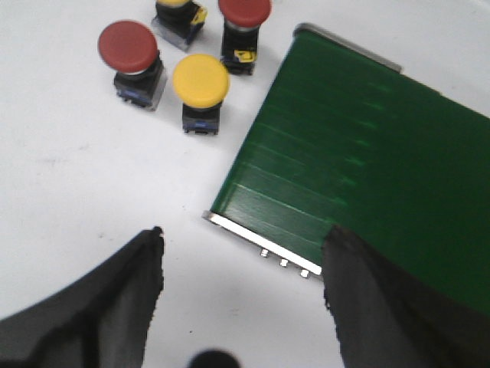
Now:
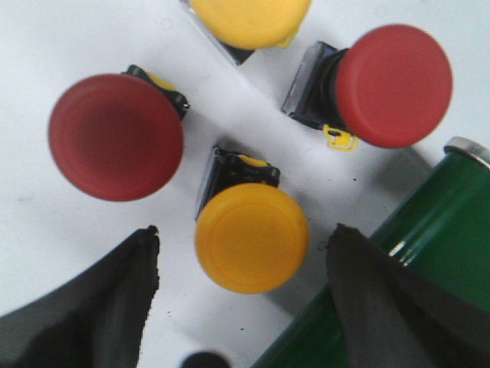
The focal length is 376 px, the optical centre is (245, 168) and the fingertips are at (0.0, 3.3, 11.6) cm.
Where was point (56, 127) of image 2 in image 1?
[101, 40]
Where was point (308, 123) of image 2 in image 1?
[231, 62]
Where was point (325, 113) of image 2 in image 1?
[231, 42]
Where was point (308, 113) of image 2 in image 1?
[225, 51]
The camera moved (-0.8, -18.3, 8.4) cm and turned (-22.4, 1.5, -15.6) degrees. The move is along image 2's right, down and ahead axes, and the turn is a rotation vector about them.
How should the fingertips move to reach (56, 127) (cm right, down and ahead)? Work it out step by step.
Match in image 1: (101, 40)
Lens distortion: small
Corrected for the turn = (101, 40) rotated by (22.4, -1.5, 15.6) degrees = (122, -214)
Shift in y = -214 - 127 = -341 px
Pixels from centre = -214 - 168 = -382 px
Depth = (focal length * move down - pixels from centre * move ahead) / shift = (376 * (-18.3) - (-382) * 8.4) / (-341) = (-6880.8 - (-3208.8)) / (-341) = -3672 / (-341) = 10.8 cm
Right of the camera = (x - centre x) * depth / focal length = (56 - 245) * 10.8 / 376 = -5.4 cm
Down from the camera = (y - centre y) * depth / focal length = (127 - 168) * 10.8 / 376 = -1.2 cm
Offset = (right, down, depth) - fingertips = (-5.4, -1.2, 10.8) - (0.0, 3.3, 11.6) = (-5.4, -4.5, -0.8) cm
Would the fingertips close on that exact spot? no
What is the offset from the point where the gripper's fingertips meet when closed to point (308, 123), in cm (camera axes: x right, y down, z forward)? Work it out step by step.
Match in image 1: (231, 62)
Lens distortion: small
Corrected for the turn = (231, 62) rotated by (22.4, -1.5, 15.6) degrees = (276, -127)
Shift in y = -127 - 123 = -250 px
Pixels from centre = -127 - 168 = -295 px
Depth = (focal length * move down - pixels from centre * move ahead) / shift = (376 * (-18.3) - (-295) * 8.4) / (-250) = (-6880.8 - (-2478)) / (-250) = -4402.8 / (-250) = 17.6 cm
Right of the camera = (x - centre x) * depth / focal length = (308 - 245) * 17.6 / 376 = 2.9 cm
Down from the camera = (y - centre y) * depth / focal length = (123 - 168) * 17.6 / 376 = -2.1 cm
Offset = (right, down, depth) - fingertips = (2.9, -2.1, 17.6) - (0.0, 3.3, 11.6) = (2.9, -5.4, 6.0) cm
Would the fingertips close on that exact spot? no
